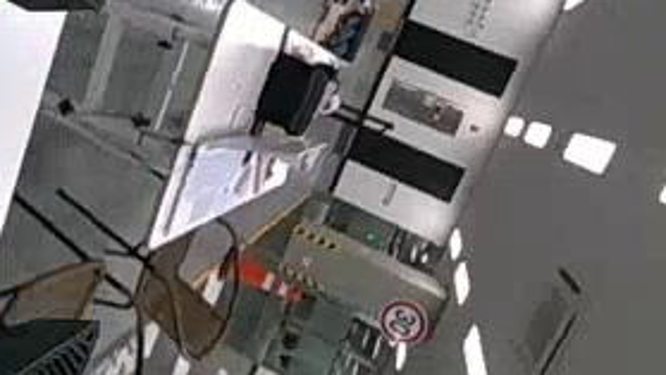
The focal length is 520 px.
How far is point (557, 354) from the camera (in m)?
3.70
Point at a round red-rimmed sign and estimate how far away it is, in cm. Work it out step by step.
Location: (404, 316)
Opposite edges: (380, 318), (429, 326)
Apparent span = √((429 - 380)² + (326 - 318)²) = 50 px
True span ≈ 46.7 cm
Depth = focal length × true span / apparent span = 520 × 46.7 / 50 = 485.7 cm
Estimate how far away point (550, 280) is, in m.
4.42
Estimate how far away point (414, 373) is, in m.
7.54
